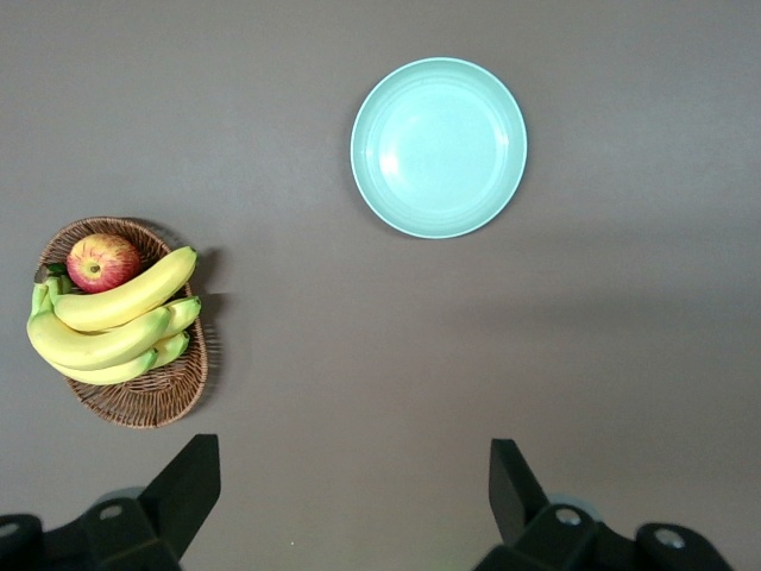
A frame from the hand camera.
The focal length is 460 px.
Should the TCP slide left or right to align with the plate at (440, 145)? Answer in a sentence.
Relative to my fingers, the plate at (440, 145) is on my right.
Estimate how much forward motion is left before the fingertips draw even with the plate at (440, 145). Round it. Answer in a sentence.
Ignoring sideways offset, the plate at (440, 145) is ahead of the fingertips along the gripper's pointing direction by 16 in.
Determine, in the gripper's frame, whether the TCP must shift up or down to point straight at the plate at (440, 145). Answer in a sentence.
To aim directly at the plate at (440, 145), the end effector must shift, in its own frame, up.
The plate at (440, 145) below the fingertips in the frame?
No.
